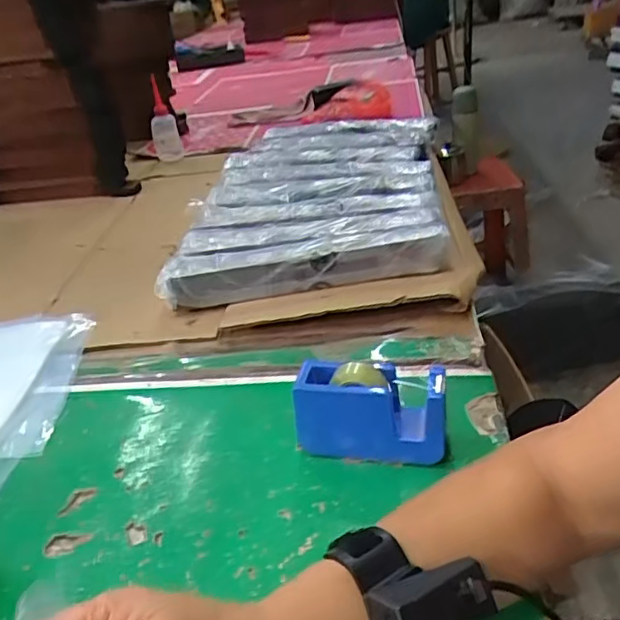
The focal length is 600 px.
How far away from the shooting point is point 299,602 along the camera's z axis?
1.056ft

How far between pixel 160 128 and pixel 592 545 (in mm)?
1189

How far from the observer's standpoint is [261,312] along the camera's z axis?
73.6 cm

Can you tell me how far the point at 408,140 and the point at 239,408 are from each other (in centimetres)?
72.6

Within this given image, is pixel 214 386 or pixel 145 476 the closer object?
pixel 145 476

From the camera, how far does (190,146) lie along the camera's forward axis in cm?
142.9

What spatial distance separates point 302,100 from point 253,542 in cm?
144.9

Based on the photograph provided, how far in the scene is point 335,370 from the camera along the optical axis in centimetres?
54.3

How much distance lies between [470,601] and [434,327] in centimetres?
40.6

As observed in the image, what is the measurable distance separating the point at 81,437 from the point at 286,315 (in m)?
0.263

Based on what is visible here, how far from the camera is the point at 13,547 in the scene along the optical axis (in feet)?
1.654

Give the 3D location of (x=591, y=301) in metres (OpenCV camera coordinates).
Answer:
(0.733, -0.023, 1.564)

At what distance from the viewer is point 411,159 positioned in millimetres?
1076

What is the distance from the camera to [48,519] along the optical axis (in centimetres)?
52.5

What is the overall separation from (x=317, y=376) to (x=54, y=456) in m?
0.280

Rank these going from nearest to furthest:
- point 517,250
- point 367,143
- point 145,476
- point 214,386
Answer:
point 145,476
point 214,386
point 367,143
point 517,250

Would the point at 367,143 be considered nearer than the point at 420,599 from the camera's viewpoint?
No

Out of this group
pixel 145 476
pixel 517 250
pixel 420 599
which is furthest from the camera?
pixel 517 250

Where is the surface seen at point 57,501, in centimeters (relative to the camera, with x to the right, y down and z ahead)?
(-22.6, 17.2, 53.9)

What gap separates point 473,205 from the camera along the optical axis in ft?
5.599

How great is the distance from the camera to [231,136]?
1.488 meters

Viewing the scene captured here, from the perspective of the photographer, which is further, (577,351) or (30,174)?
(577,351)

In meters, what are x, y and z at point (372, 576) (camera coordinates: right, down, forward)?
(0.035, 0.150, 0.337)
